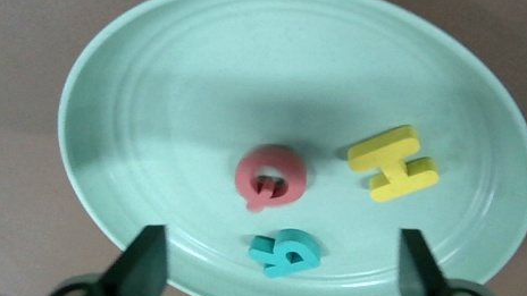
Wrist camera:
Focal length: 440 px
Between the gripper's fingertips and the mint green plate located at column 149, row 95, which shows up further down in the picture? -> the gripper's fingertips
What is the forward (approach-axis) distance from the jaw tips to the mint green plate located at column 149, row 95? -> 3.4 cm
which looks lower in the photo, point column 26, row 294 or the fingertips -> point column 26, row 294
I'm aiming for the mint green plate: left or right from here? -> left
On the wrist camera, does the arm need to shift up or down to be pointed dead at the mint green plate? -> up
